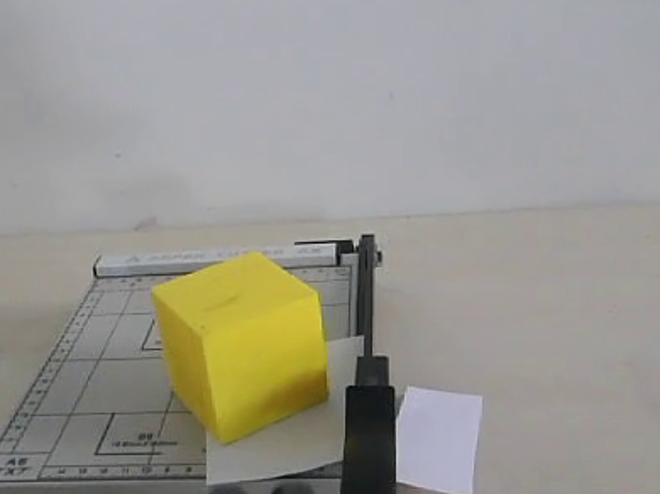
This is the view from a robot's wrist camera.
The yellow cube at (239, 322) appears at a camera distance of 370 mm.
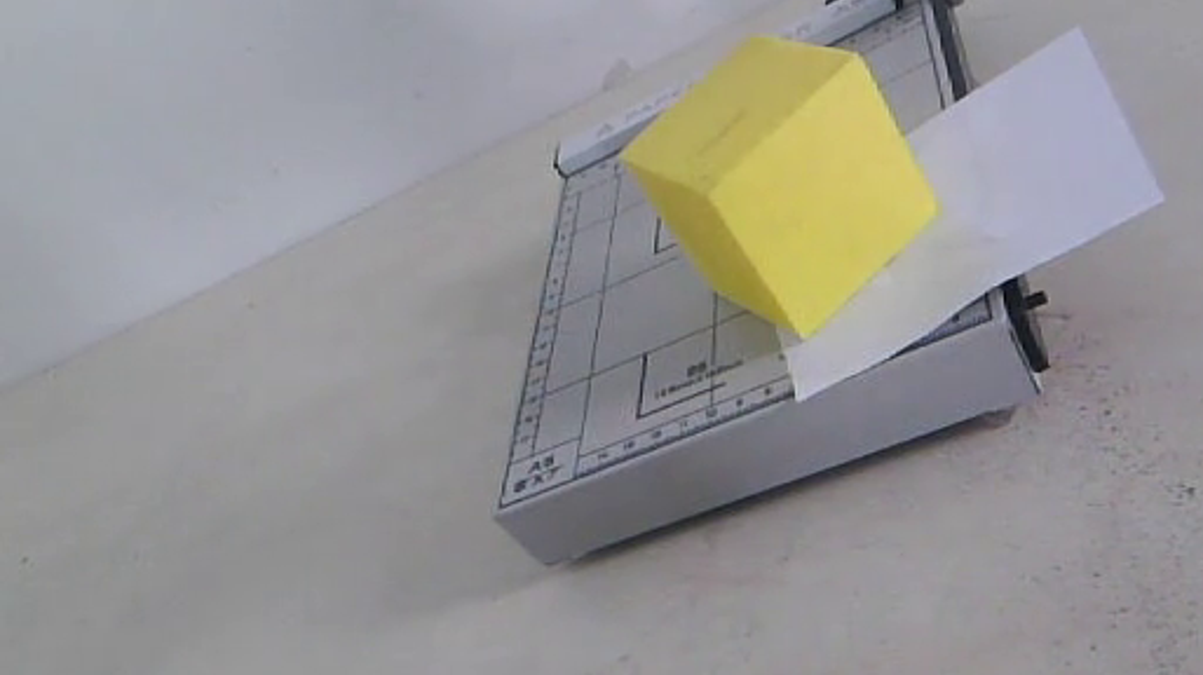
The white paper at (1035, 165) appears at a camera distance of 350 mm.
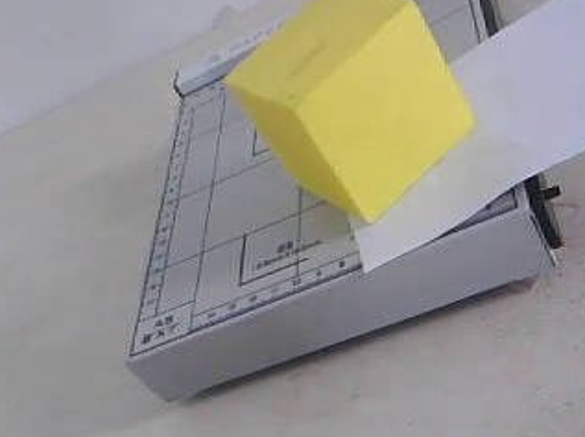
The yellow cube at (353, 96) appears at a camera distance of 332 mm.
